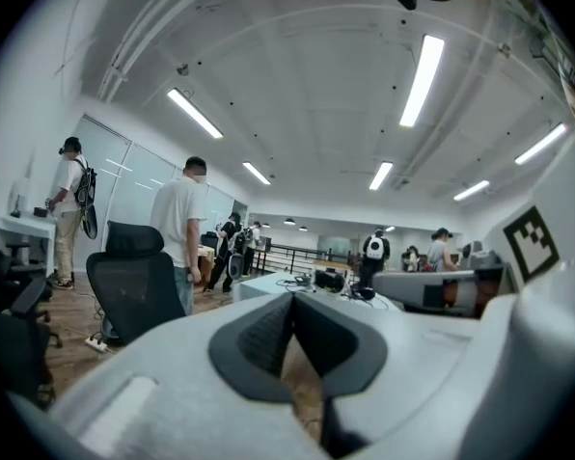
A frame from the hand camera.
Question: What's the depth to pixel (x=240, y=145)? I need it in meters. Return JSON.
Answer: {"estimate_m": 3.42}

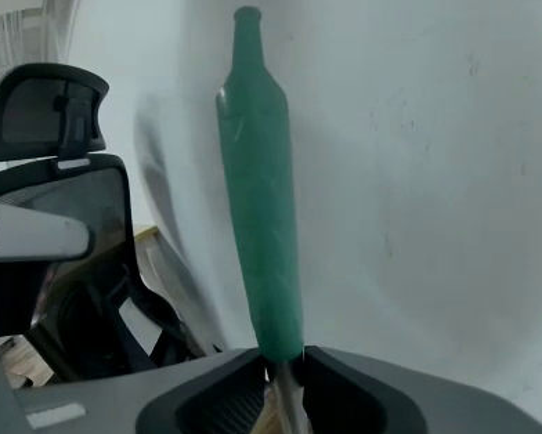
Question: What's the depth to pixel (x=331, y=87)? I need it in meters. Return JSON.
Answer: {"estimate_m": 0.21}

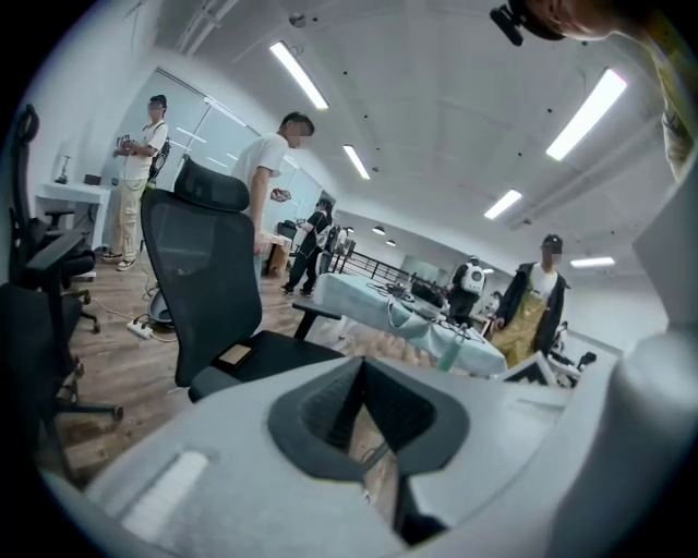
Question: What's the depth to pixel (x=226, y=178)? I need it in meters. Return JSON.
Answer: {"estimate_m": 0.52}

